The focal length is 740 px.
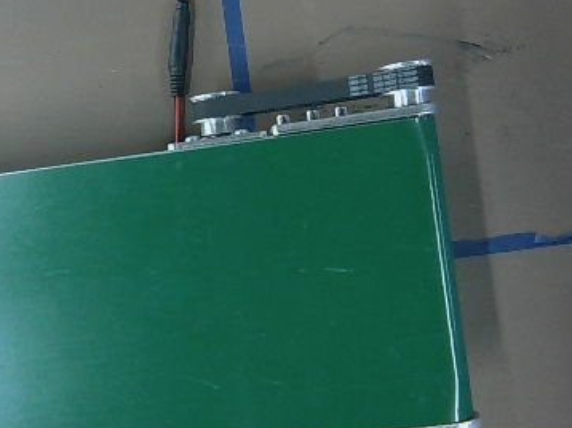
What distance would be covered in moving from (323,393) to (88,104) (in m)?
0.21

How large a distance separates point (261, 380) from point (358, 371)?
0.160 feet

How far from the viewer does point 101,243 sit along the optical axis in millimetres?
367

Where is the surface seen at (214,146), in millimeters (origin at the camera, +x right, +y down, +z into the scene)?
(-35, -34, 366)

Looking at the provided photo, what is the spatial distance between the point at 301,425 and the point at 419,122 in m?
0.16

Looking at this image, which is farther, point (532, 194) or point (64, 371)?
point (532, 194)

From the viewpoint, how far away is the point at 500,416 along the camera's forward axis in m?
0.45

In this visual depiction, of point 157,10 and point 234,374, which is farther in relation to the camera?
point 157,10

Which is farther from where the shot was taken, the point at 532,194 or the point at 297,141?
the point at 532,194

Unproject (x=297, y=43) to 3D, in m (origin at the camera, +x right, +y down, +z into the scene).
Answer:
(0.007, -0.099, 0.427)

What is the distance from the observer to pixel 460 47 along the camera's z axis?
0.43m

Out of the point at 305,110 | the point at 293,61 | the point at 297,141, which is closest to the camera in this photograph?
the point at 297,141

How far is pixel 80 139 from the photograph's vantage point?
0.42 m

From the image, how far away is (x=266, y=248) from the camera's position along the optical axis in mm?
372

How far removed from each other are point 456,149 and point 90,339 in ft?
0.76

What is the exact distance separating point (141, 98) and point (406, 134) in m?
0.15

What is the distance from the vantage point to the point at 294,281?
37.3 cm

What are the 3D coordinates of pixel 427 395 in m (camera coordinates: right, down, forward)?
(0.069, 0.090, 0.379)

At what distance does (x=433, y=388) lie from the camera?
0.38 metres

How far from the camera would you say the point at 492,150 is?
0.44 m

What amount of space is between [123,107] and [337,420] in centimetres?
20.9

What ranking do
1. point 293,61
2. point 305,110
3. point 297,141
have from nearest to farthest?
point 297,141
point 305,110
point 293,61

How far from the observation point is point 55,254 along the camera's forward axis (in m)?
0.37
